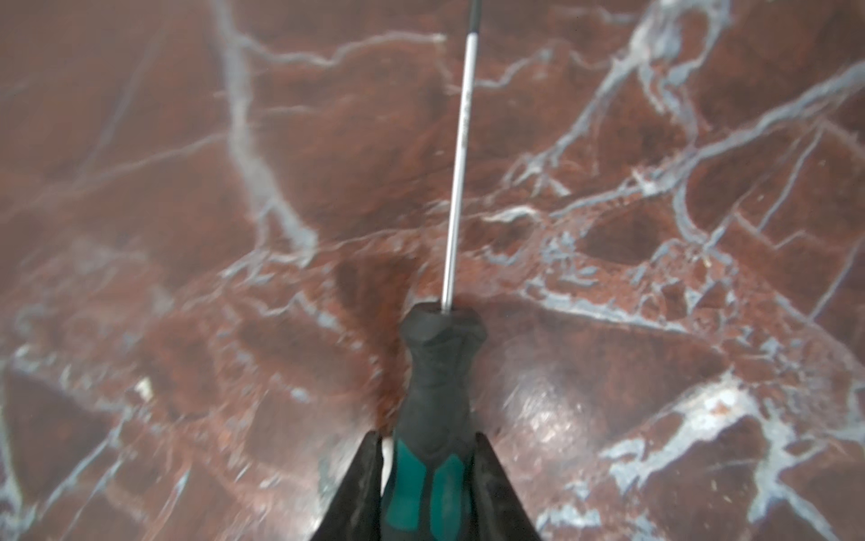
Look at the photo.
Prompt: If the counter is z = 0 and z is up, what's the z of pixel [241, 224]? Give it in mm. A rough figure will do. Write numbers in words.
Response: zero millimetres

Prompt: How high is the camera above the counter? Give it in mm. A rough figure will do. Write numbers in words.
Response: ninety-four millimetres

